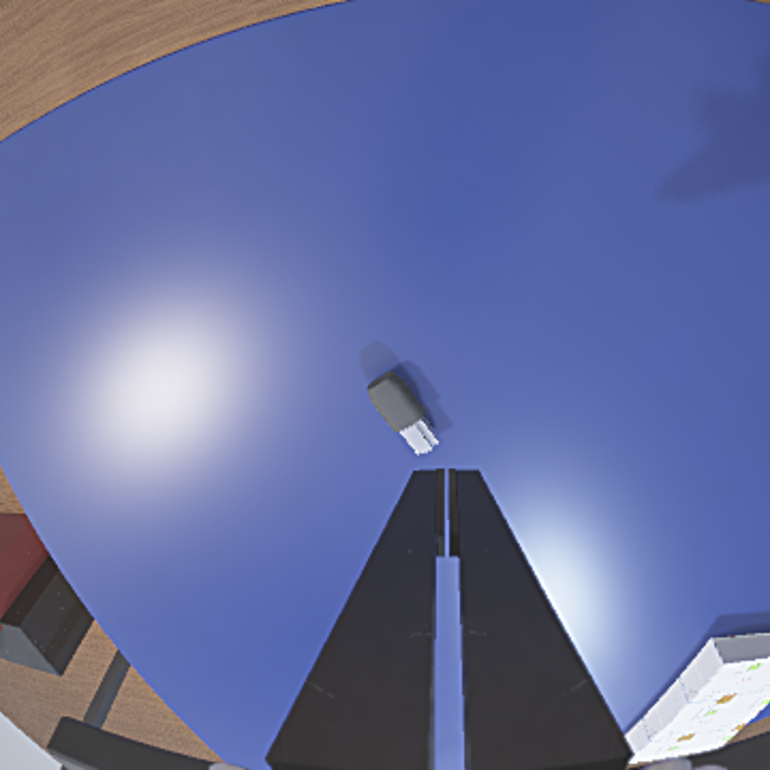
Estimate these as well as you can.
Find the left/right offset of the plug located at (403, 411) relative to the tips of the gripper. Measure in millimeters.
Left by 18 millimeters
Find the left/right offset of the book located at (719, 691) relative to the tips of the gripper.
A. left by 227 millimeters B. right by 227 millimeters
B
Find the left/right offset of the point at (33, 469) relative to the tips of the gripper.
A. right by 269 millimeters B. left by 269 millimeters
B
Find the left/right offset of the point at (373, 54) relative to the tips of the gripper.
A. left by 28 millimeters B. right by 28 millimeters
A
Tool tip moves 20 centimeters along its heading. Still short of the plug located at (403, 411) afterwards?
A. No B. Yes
A
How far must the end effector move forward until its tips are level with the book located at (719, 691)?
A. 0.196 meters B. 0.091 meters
B
